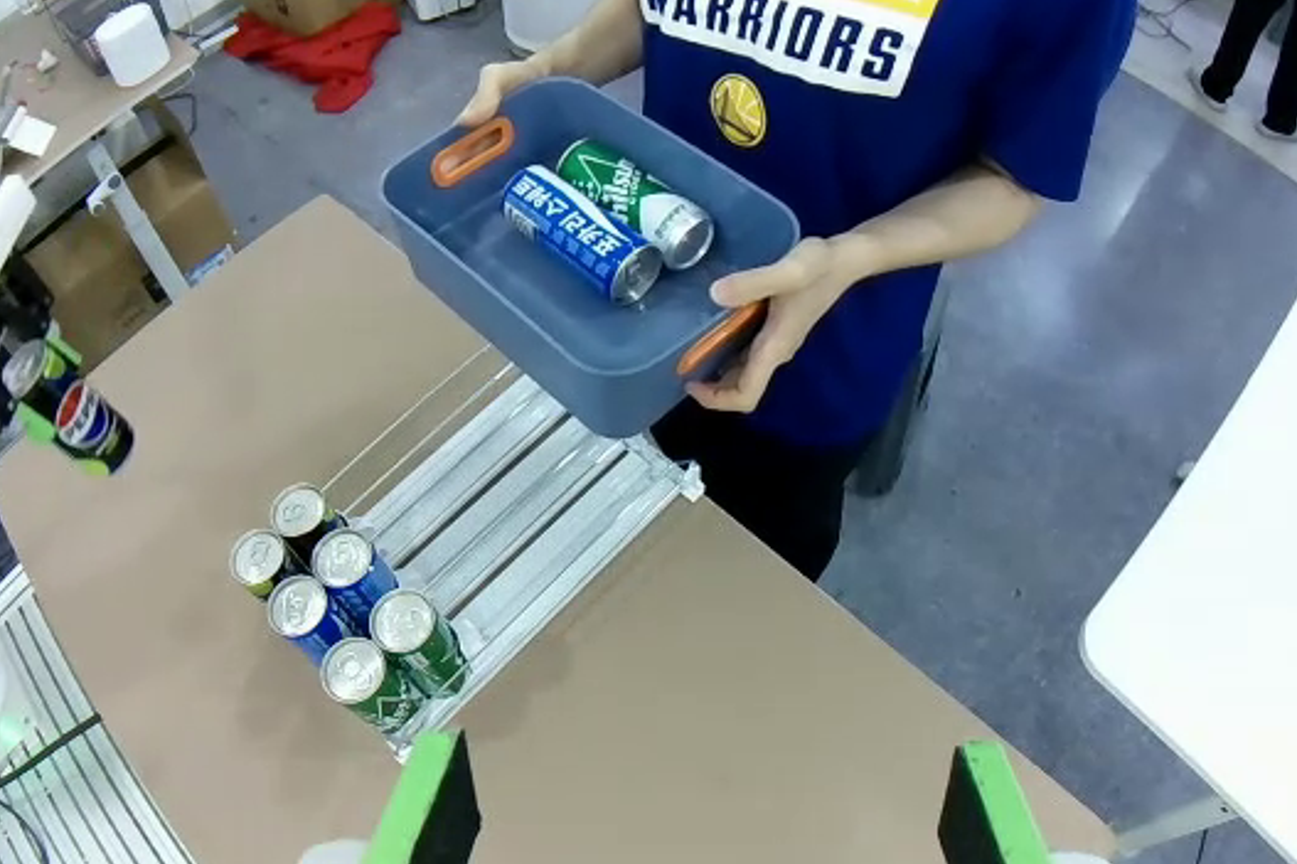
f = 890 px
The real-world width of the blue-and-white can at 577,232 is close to 1.9 inches.
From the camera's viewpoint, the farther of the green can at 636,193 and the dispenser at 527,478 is the dispenser.
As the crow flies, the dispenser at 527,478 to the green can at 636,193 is 12.7 inches.
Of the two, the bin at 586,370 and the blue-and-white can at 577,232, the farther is the blue-and-white can.
